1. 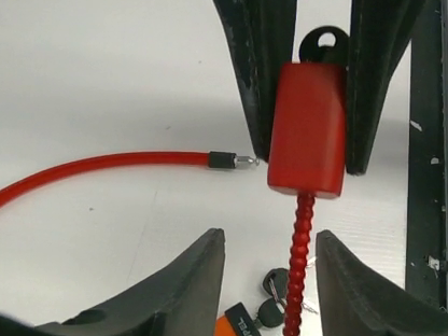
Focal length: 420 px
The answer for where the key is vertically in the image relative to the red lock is down.
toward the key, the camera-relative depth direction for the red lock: farther
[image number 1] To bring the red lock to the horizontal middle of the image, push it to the left.
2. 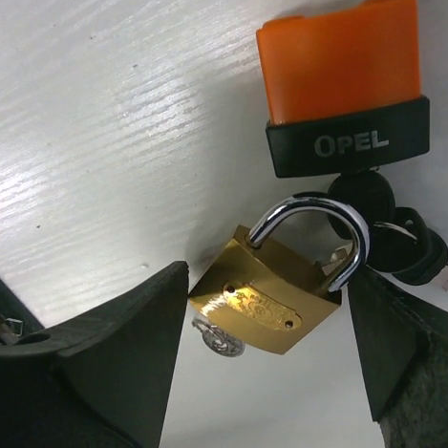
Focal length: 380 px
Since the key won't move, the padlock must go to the right in the image to meet it.
